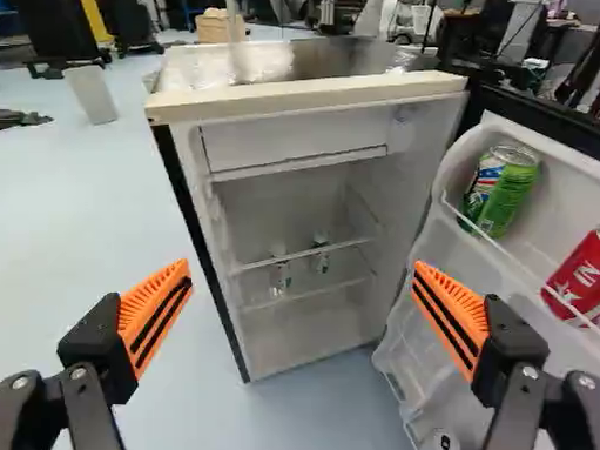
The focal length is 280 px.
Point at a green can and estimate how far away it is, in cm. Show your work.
Location: (504, 180)
Edge pixels: (477, 223), (520, 147)
Size in the image = √((520 - 477)² + (223 - 147)²) = 87 px
True size ≈ 10.8 cm
Distance = focal length × true size / size in the image = 280 × 10.8 / 87 = 34.8 cm
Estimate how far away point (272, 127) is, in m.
0.441
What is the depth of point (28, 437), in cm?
8.8
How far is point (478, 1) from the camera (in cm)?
270.4
